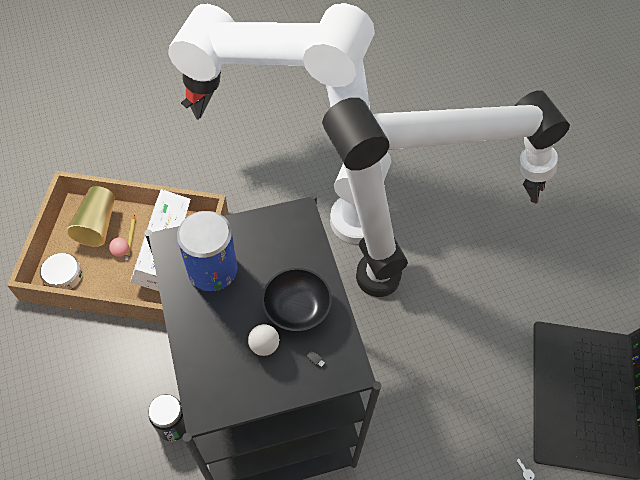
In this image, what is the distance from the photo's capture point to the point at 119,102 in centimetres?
182.6

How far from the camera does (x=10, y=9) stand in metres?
1.988

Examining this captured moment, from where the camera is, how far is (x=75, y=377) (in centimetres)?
145.1

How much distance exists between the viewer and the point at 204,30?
1.266m

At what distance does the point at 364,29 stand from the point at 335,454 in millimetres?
800

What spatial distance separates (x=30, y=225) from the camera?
1.632 metres

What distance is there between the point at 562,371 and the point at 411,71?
892 mm

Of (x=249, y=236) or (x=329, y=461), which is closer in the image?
(x=249, y=236)

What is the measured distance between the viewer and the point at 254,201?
168.1cm

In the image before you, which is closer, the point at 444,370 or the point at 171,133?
the point at 444,370

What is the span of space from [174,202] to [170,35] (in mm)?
644

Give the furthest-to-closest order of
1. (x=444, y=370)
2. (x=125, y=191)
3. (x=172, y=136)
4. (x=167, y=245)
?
(x=172, y=136), (x=125, y=191), (x=444, y=370), (x=167, y=245)

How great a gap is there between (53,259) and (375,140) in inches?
33.84

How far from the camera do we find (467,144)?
1784 millimetres

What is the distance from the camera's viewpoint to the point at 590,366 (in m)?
1.477

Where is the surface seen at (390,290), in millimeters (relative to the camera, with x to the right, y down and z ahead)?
(155, 111, 1541)

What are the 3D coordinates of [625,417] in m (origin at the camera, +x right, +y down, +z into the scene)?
(0.620, 0.360, 1.424)
